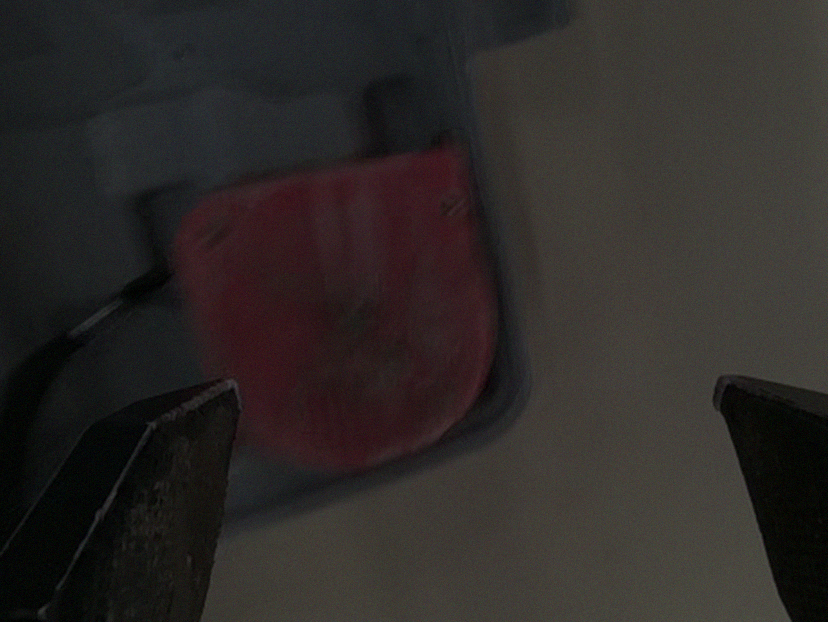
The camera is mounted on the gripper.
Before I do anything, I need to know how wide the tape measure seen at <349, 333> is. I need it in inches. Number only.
2.4

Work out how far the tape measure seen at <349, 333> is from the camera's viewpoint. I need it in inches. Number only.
5.5

